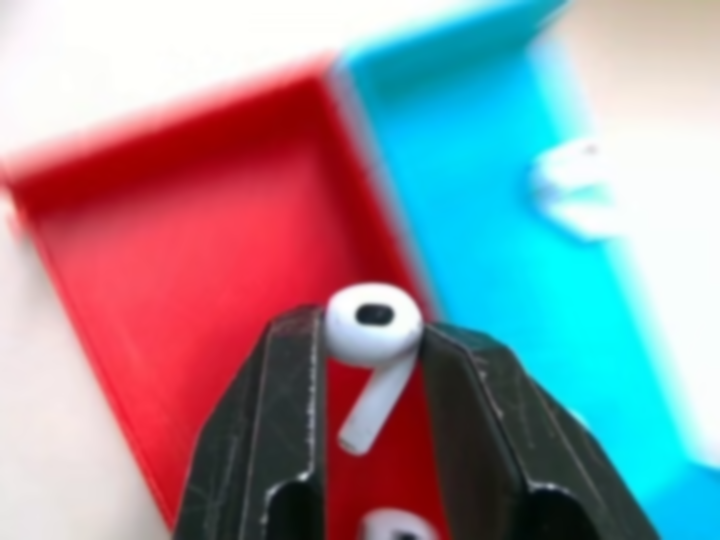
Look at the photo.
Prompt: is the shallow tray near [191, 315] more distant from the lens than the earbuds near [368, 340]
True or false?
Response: true

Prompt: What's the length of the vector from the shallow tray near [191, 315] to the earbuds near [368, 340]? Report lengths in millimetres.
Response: 59 mm

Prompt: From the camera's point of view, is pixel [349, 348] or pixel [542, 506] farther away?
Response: pixel [349, 348]

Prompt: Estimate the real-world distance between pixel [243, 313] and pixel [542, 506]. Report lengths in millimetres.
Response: 94 mm

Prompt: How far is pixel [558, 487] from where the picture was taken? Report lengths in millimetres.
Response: 61 mm

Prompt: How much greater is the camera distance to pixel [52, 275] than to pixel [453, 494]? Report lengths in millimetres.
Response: 51 mm

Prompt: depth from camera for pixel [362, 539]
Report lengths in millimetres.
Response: 135 mm

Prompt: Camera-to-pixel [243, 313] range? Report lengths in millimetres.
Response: 141 mm

